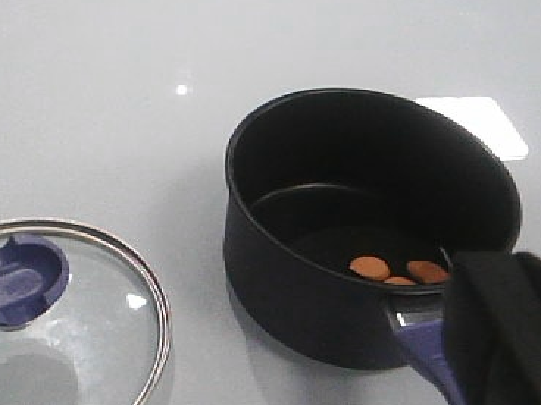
If I'm looking through this camera, how far away is point (340, 123) in cm? Leave out the unit.
48.9
Need to know if point (237, 228) is further from the camera than point (18, 151). Yes or no?
No.
Camera-to-point (457, 345) range in cm? Leave out the unit.
10.5
